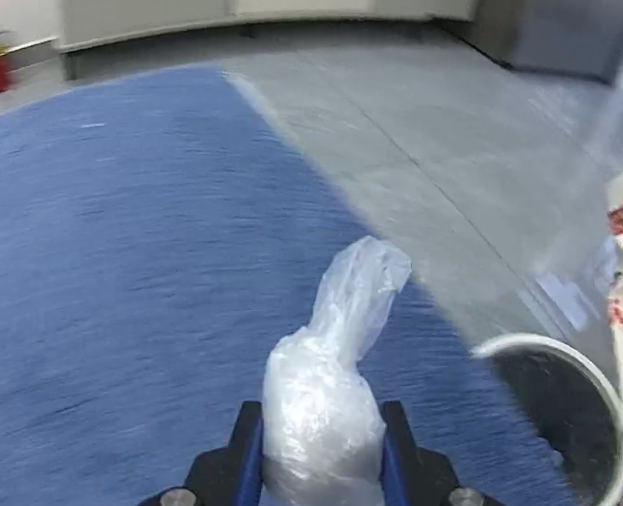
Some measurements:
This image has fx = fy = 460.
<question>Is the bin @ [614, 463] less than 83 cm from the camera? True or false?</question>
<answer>True</answer>
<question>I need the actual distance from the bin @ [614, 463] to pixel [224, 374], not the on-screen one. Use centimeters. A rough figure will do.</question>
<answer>Just about 46 cm.</answer>
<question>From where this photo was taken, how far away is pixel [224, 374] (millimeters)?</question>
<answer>Maybe 212 mm.</answer>
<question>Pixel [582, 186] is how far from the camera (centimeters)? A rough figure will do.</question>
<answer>Depth: 126 cm.</answer>
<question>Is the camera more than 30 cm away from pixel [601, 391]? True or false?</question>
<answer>True</answer>
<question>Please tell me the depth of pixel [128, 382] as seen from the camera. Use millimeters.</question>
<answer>The depth is 202 mm.</answer>
